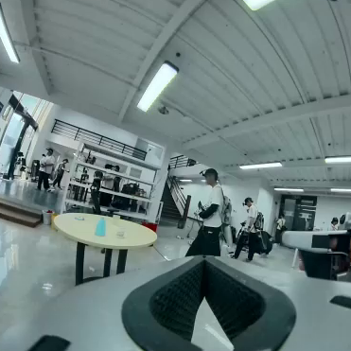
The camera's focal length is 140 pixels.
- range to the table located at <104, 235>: 1.0 m
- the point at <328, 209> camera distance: 3.6 m
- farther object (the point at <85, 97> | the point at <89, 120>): the point at <89, 120>
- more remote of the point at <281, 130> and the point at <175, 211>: the point at <175, 211>
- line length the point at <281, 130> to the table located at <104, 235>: 3.1 m
